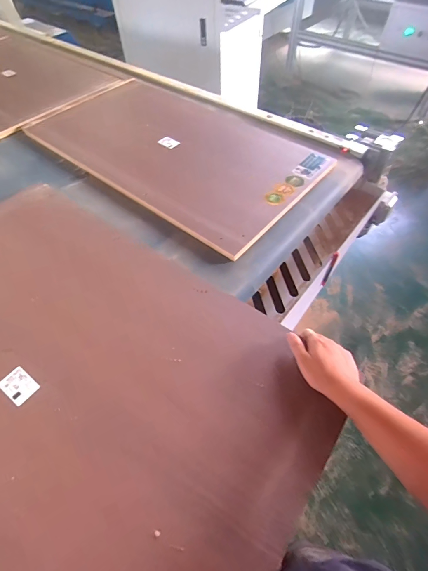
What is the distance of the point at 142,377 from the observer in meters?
0.531

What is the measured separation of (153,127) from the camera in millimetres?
1030

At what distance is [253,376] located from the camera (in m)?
0.548

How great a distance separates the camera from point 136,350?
1.842 ft

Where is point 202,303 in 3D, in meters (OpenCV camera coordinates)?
(-0.023, 0.036, 0.642)

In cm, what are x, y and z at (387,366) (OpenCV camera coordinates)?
(85.1, 39.8, 156.3)

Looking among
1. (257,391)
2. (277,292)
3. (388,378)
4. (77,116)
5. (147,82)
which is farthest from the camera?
(388,378)

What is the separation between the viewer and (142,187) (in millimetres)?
853

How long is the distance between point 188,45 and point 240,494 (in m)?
2.096

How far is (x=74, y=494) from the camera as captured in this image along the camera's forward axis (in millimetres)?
440

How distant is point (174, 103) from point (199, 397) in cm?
105.0

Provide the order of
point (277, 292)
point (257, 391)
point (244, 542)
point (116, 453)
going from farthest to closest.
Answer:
point (277, 292)
point (257, 391)
point (116, 453)
point (244, 542)

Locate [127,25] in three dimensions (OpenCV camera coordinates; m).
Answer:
(-0.502, -1.502, 1.841)

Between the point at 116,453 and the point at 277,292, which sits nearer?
the point at 116,453

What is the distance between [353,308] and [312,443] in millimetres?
1536

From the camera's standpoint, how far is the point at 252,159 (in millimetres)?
907

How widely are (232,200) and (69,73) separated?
1.032 meters

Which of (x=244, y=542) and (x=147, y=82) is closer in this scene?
(x=244, y=542)

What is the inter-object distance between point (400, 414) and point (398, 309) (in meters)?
1.580

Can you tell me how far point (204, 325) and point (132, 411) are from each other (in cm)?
19.6

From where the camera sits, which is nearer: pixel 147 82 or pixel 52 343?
pixel 52 343

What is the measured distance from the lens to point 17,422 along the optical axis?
493 millimetres

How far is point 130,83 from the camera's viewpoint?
1.241 metres
